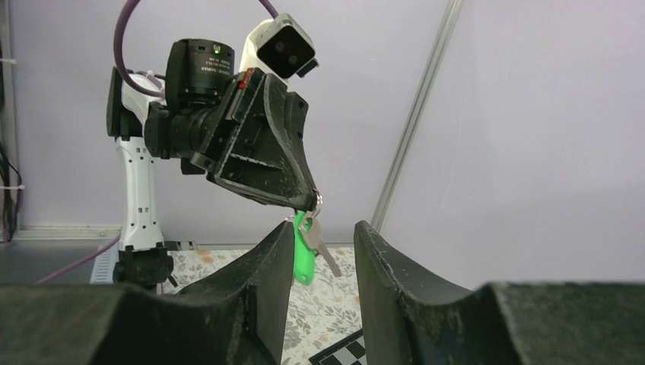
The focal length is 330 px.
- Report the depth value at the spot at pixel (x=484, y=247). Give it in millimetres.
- Maybe 857 mm.
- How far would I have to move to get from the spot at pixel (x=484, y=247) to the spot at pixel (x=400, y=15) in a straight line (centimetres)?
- Approximately 68.7 cm.
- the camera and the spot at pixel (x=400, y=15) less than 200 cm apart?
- Yes.
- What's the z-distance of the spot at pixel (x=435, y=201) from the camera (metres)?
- About 1.007 m.
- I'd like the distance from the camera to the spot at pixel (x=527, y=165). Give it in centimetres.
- Around 77.5 cm.
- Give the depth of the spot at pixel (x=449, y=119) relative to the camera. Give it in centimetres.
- That's 98.3 cm.
